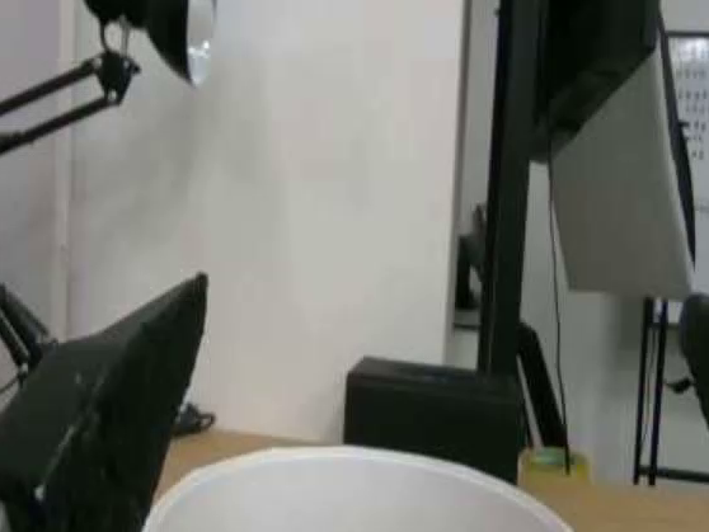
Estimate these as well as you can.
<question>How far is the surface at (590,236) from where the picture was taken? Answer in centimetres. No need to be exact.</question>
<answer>195 centimetres</answer>
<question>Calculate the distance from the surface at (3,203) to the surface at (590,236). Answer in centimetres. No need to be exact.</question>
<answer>165 centimetres</answer>
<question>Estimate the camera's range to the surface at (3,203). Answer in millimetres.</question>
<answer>883 millimetres</answer>
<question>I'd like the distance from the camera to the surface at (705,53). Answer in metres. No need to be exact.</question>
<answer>2.56 metres</answer>
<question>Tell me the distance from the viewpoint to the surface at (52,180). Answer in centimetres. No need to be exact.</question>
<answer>88 centimetres</answer>
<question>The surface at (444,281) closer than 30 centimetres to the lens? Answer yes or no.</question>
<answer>no</answer>
